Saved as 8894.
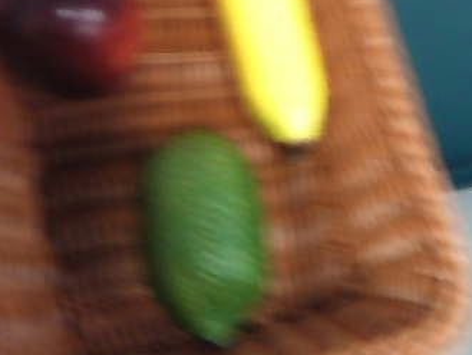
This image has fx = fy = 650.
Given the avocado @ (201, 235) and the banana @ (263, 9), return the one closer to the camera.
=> The avocado
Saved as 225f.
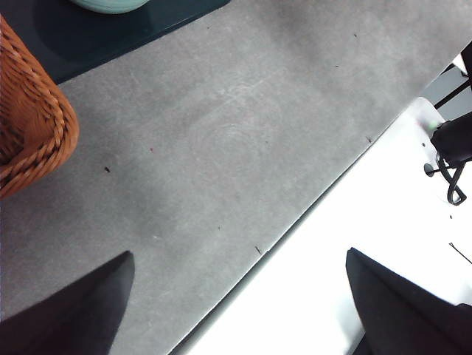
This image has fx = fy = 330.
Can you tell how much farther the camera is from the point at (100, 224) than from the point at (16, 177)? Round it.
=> 7 cm
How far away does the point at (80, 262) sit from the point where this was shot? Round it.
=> 26 cm
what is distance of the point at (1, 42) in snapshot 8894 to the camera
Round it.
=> 29 cm
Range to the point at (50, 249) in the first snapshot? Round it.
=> 30 cm
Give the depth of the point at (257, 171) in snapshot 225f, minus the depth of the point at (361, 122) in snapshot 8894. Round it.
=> 5 cm
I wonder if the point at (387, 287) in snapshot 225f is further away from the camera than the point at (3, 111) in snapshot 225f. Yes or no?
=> No
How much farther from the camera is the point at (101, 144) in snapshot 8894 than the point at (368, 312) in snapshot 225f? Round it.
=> 21 cm
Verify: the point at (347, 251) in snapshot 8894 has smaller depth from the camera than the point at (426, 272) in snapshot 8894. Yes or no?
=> No
